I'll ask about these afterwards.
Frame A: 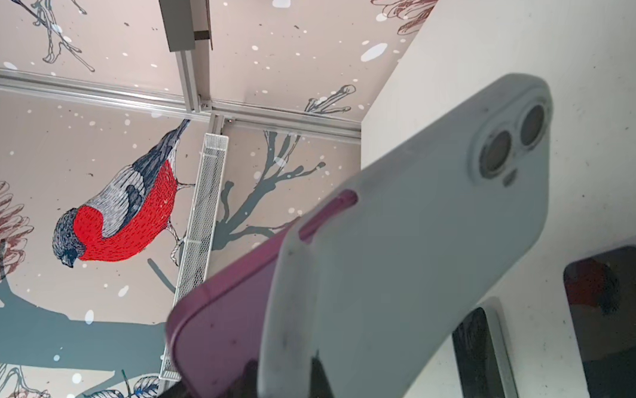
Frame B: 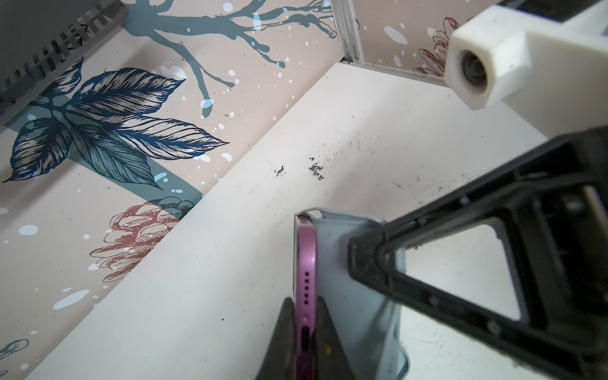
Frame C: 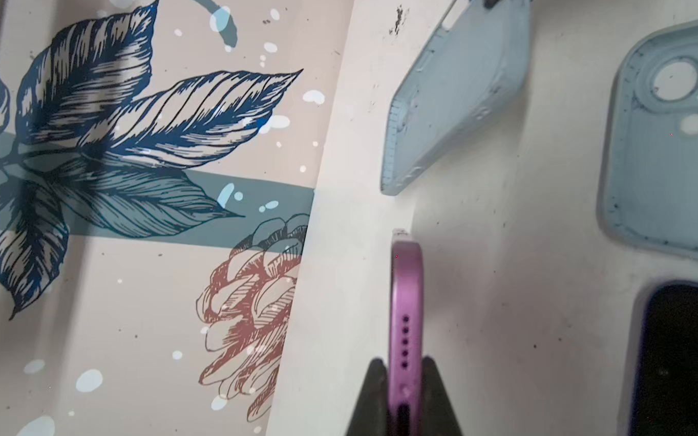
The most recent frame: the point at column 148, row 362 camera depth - 46.9 centimetres.
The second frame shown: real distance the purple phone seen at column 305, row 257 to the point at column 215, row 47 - 51.4 centimetres.
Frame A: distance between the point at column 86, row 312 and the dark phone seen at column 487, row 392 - 75.3 centimetres.
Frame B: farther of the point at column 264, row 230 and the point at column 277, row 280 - The point at column 264, row 230.
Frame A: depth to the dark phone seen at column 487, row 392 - 41.2 centimetres.
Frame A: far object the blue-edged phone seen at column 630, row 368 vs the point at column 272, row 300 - The blue-edged phone seen at column 630, row 368.
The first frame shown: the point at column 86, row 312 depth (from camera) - 81.7 centimetres.
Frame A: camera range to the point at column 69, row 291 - 81.8 centimetres.
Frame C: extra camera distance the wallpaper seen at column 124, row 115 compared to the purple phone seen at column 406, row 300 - 32.2 centimetres.
